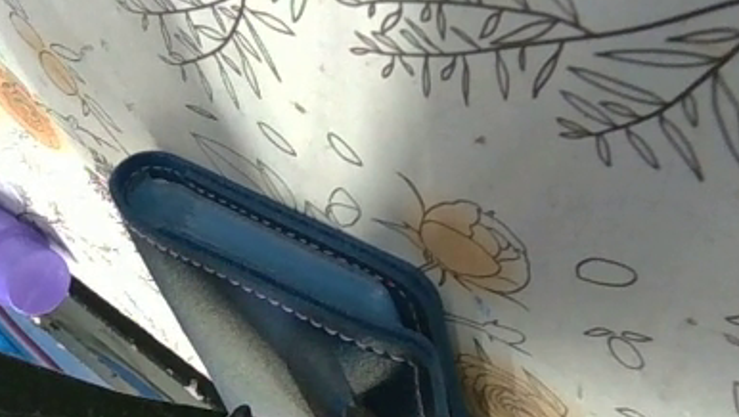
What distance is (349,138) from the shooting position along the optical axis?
114mm

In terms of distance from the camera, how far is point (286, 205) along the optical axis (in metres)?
0.142

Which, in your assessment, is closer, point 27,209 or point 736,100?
point 736,100

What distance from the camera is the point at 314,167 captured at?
125mm

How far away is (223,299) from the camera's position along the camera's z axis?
155 millimetres

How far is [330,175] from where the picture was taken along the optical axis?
0.124 m

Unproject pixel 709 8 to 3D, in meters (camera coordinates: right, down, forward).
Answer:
(0.025, -0.015, 0.067)

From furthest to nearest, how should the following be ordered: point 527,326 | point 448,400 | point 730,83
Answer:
point 448,400
point 527,326
point 730,83

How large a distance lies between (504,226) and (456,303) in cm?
2.5

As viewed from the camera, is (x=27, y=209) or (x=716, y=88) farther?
(x=27, y=209)

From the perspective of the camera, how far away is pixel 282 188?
0.138 meters

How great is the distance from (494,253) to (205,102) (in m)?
0.055

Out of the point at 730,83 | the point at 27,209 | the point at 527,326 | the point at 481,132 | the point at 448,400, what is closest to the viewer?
the point at 730,83

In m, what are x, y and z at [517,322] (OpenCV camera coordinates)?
(0.020, 0.016, 0.116)

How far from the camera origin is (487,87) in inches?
3.49

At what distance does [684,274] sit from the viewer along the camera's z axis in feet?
0.286

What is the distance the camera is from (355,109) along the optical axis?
0.108 m

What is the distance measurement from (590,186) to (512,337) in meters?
0.038

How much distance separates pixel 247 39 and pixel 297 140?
1.7 centimetres

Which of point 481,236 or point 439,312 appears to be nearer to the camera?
point 481,236

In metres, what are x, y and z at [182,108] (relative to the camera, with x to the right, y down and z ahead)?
(-0.032, -0.017, 0.143)

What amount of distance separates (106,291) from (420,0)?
0.239 m

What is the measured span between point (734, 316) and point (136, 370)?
336mm
